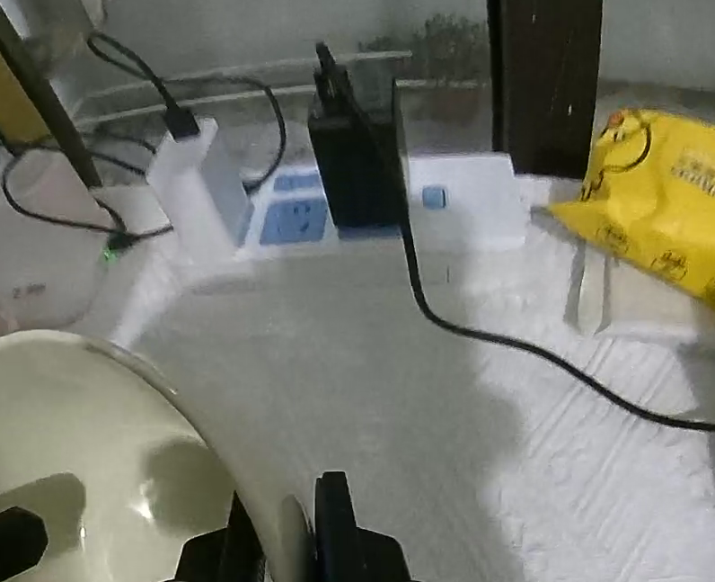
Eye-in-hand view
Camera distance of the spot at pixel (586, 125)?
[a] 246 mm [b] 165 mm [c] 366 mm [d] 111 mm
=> [c]
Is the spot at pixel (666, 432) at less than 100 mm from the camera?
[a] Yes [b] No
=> [b]
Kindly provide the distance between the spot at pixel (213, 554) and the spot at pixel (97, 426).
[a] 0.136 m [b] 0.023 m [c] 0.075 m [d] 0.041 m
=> [c]
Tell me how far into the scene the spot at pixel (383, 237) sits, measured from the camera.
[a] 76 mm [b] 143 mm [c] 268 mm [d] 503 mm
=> [c]
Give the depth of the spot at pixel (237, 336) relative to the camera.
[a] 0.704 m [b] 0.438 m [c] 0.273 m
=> [c]
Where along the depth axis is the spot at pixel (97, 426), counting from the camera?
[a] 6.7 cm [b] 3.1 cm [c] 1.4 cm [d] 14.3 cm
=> [d]
